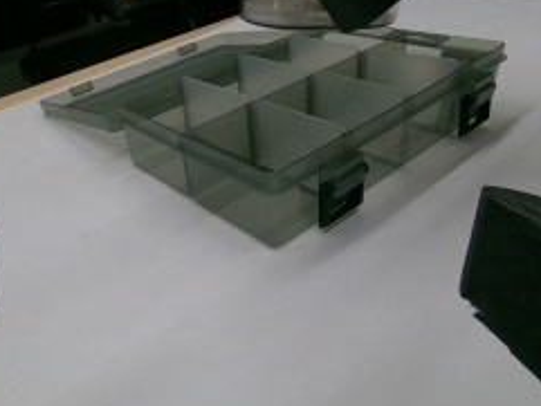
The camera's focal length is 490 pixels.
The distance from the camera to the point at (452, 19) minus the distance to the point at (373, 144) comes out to 27.8cm.
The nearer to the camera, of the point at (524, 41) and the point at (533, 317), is the point at (533, 317).
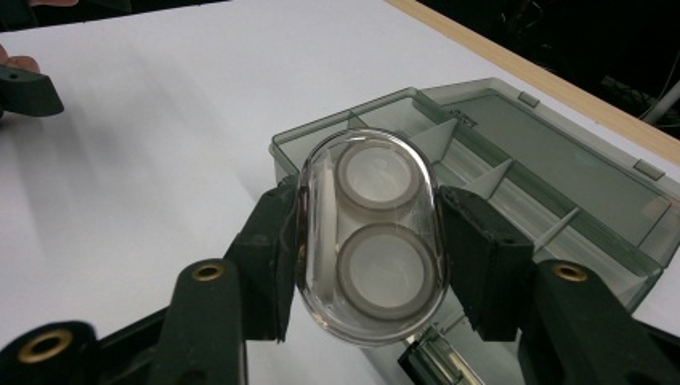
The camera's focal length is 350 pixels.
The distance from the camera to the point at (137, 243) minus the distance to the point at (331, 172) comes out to 12.4cm.
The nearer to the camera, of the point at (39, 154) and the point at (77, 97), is the point at (39, 154).
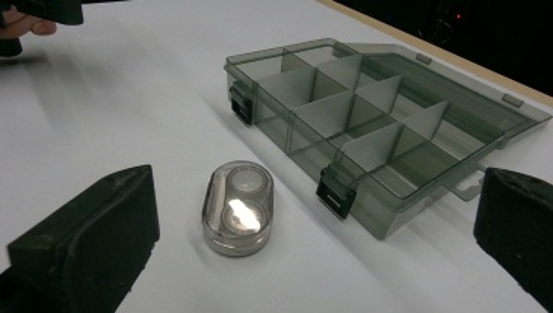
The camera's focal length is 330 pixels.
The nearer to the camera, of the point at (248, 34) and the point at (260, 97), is the point at (260, 97).
